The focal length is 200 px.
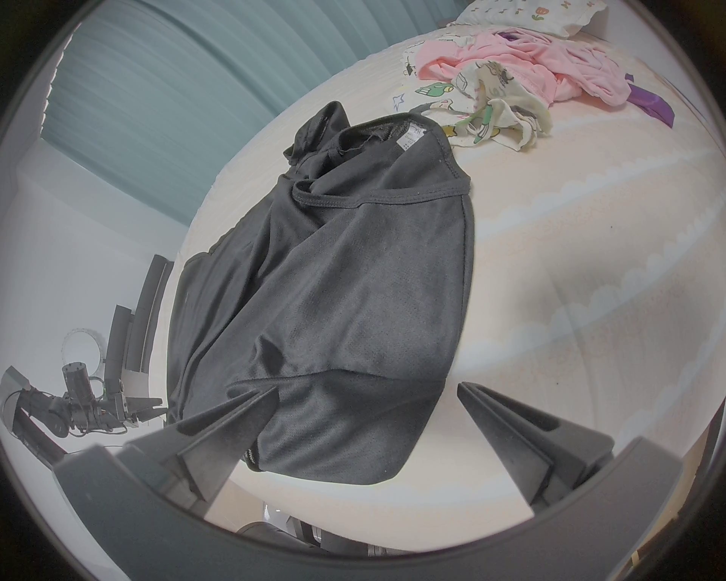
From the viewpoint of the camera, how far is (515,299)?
9.5cm

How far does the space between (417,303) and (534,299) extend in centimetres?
7.1

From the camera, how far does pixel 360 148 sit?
0.170 metres

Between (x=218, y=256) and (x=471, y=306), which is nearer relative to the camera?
(x=471, y=306)

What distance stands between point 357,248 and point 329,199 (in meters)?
0.067

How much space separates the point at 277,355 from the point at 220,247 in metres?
0.311

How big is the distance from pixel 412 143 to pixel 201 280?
1.443 feet

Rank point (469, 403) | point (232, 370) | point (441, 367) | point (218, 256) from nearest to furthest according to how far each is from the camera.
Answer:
point (469, 403) → point (441, 367) → point (232, 370) → point (218, 256)

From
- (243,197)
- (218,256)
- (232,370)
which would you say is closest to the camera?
(232,370)

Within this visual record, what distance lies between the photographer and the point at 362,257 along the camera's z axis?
0.493ft

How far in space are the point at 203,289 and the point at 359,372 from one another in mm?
363

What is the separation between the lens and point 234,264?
24.7 centimetres

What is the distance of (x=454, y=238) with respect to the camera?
0.119 metres

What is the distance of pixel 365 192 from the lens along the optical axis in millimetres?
158

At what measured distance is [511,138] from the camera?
0.117 metres

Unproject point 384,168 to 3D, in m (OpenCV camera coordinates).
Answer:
(0.021, -0.116, 0.166)

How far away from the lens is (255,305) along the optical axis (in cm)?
19.7

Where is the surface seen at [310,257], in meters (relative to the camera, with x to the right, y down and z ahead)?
(-0.047, -0.030, 0.175)

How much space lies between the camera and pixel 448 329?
10.4cm

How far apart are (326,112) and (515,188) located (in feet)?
0.737

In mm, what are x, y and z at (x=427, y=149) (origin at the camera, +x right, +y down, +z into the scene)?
(56, -121, 141)

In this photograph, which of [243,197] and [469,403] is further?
[243,197]

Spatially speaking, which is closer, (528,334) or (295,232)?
(528,334)
